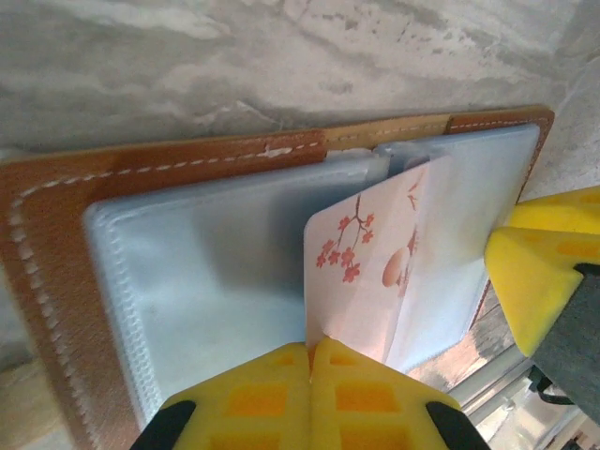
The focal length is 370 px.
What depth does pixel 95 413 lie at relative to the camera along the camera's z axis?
0.078 m

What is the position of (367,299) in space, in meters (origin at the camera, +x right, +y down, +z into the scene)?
(0.017, 0.020, 0.098)

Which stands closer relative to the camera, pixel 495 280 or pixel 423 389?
pixel 423 389

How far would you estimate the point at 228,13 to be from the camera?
2.38 inches

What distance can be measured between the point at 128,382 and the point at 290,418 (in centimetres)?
4.0

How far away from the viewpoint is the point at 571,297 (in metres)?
0.099

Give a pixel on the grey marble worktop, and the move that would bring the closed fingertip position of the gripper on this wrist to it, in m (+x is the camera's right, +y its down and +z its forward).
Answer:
(188, 66), offset (-0.021, -0.062, -0.032)

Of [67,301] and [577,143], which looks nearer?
[67,301]

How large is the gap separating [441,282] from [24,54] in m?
0.123

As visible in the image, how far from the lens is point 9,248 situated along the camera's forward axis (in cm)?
5.5

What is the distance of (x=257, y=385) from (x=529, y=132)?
113 mm

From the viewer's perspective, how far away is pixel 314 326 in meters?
0.084

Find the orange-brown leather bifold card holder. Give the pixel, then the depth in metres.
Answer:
(56, 280), 0.061 metres

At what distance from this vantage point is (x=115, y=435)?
0.084 meters

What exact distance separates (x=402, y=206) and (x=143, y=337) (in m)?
0.066

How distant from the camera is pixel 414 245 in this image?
0.344ft

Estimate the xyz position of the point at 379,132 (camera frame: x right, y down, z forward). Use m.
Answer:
(0.018, -0.022, 0.088)

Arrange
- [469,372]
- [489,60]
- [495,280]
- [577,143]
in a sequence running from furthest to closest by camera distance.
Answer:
[469,372] → [577,143] → [495,280] → [489,60]

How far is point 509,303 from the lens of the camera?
0.397 feet
